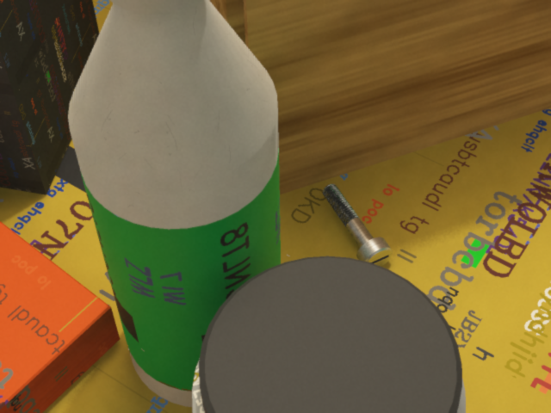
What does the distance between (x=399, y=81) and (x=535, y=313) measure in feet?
0.40

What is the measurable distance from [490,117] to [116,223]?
248mm

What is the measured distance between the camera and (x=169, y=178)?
0.967ft

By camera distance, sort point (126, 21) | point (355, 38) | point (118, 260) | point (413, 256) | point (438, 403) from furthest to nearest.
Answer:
point (413, 256) > point (355, 38) > point (118, 260) > point (438, 403) > point (126, 21)

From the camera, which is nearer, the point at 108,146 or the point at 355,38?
the point at 108,146

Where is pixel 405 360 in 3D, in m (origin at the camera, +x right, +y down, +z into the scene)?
(0.040, 0.047, 0.304)

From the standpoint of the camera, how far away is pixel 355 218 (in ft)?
1.51

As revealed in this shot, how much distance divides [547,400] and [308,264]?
0.491ft

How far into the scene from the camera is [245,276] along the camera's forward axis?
0.35 metres

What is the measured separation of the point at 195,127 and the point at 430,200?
216 millimetres

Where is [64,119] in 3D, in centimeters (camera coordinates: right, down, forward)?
(-10.5, -4.4, 49.1)

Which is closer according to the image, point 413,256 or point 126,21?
point 126,21

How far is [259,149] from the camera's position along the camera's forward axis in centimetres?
30.5

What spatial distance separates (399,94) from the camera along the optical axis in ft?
1.51

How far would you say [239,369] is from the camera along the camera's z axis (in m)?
0.30

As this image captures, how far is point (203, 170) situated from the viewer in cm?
29.6

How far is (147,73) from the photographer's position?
0.28 m
